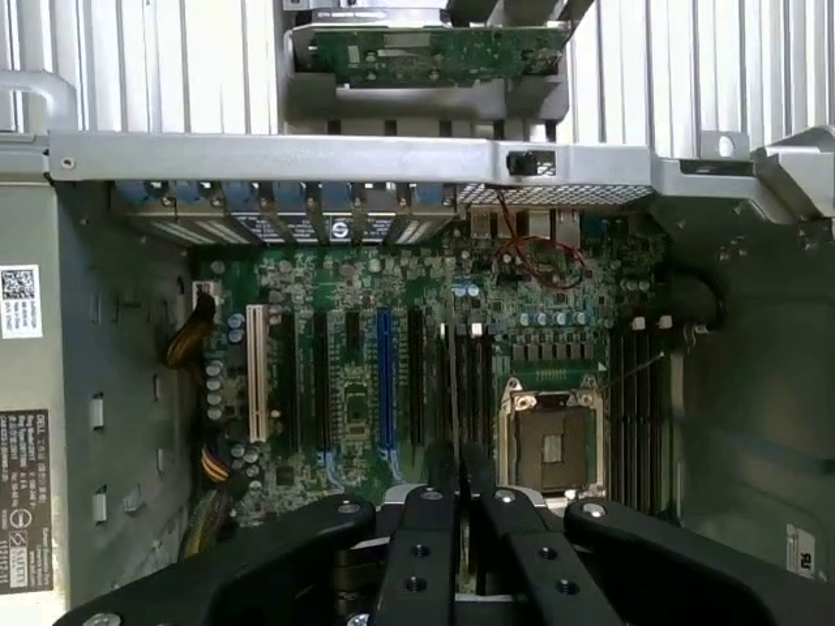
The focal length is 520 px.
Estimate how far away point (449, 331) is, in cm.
34.3
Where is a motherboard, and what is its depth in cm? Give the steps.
Position in the image: (352, 355)
Edges: (204, 388), (608, 347)
Apparent size = √((608 − 204)² + (388 − 347)²) = 406 px
Physical size ≈ 27.5 cm
Depth = focal length × physical size / apparent size = 520 × 27.5 / 406 = 35.2 cm
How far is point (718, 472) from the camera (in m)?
0.33
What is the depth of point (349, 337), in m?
0.33
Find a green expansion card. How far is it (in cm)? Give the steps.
Position in the image: (367, 58)
Edges: (316, 58), (560, 58)
Apparent size = 560 − 316 = 244 px
Physical size ≈ 15.2 cm
Depth = focal length × physical size / apparent size = 520 × 15.2 / 244 = 32.4 cm
